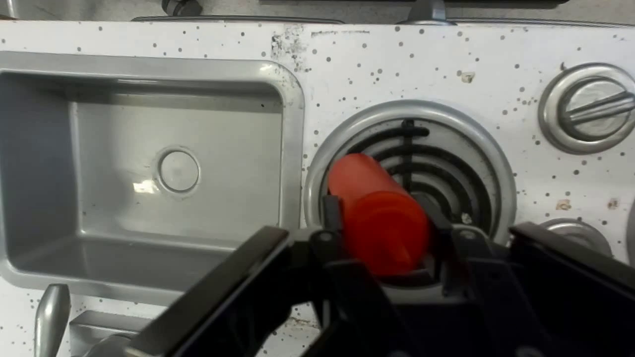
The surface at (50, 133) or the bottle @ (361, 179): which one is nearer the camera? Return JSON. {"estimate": "bottle @ (361, 179)"}
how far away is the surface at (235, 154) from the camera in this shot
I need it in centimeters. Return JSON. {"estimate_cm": 31.7}
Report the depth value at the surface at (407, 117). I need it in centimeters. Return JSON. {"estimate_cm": 22.8}
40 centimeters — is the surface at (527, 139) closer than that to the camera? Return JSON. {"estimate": true}
